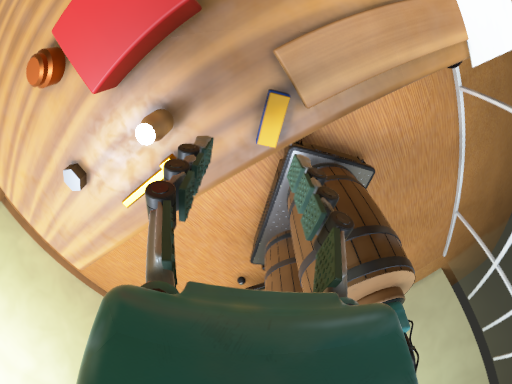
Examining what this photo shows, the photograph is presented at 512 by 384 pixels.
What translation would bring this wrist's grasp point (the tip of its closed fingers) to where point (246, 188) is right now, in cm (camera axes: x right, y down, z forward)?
(-5.0, -0.2, 100.6)

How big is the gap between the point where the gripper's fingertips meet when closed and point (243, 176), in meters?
0.966

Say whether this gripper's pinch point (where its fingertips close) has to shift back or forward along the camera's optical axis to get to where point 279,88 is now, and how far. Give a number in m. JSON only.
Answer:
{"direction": "forward", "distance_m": 0.043}

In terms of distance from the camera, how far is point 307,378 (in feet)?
0.093

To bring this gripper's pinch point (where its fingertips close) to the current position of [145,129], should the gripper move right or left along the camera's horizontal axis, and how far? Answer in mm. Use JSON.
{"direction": "left", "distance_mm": 101}

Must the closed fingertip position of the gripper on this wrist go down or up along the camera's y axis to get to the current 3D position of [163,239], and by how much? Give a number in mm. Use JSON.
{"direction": "down", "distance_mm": 34}

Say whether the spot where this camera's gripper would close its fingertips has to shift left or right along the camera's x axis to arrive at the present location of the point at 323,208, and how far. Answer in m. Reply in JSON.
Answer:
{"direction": "right", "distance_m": 0.039}

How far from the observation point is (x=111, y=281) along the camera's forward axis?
188.4cm

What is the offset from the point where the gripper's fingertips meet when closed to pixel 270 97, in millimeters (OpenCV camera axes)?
(17, -72, 34)

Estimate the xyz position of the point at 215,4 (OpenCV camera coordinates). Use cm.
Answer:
(-3.9, -18.0, 13.8)

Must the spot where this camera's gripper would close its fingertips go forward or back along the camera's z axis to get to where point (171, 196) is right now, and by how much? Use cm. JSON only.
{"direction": "back", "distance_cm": 6.2}

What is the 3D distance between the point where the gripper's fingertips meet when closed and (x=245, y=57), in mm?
117

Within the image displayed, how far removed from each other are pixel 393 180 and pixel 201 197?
1.215m

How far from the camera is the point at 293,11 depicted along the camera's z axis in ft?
0.473

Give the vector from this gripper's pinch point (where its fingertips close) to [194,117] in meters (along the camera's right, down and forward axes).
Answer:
(-0.064, -0.063, 0.059)

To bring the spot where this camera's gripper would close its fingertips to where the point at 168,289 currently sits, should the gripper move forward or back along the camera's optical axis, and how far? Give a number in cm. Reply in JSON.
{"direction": "back", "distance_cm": 9.7}

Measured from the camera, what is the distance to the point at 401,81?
0.583ft

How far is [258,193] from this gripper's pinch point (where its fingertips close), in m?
1.028

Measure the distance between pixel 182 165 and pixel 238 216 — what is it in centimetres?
118.1

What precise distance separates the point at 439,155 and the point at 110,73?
1.661m
